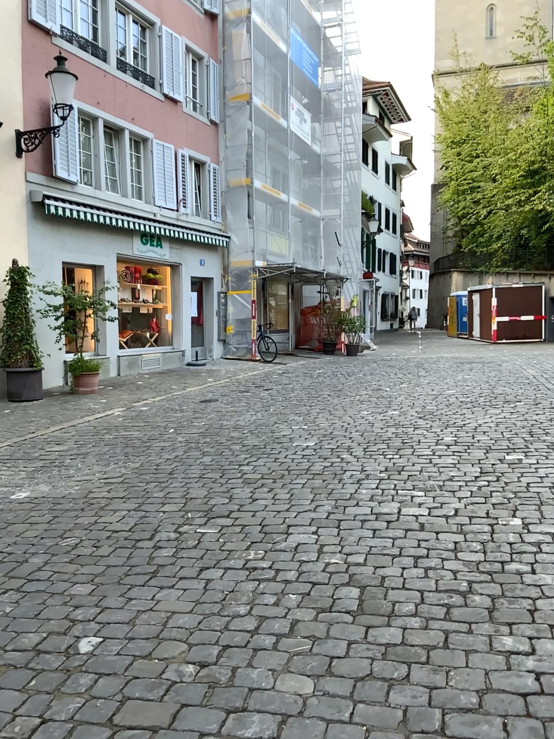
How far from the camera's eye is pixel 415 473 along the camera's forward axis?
470 centimetres

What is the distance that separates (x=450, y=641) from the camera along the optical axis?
94.9 inches

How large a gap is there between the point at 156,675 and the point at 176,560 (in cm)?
108

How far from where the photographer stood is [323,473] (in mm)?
4875

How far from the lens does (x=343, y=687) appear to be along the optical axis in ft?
7.13

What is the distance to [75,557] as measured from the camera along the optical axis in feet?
11.7

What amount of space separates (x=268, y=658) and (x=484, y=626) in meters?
0.89

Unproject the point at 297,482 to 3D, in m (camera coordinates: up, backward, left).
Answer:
(-0.88, -4.70, -0.15)

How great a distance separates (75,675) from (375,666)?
45.4 inches

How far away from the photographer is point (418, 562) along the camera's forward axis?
3133 millimetres

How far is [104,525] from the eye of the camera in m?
4.06

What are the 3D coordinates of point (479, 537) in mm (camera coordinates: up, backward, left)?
(-937, -3396, -1110)

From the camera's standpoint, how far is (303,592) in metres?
2.92

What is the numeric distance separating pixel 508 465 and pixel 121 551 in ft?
9.63

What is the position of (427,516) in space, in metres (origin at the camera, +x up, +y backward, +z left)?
(-0.92, -3.77, -0.91)

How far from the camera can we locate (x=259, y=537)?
12.0 feet
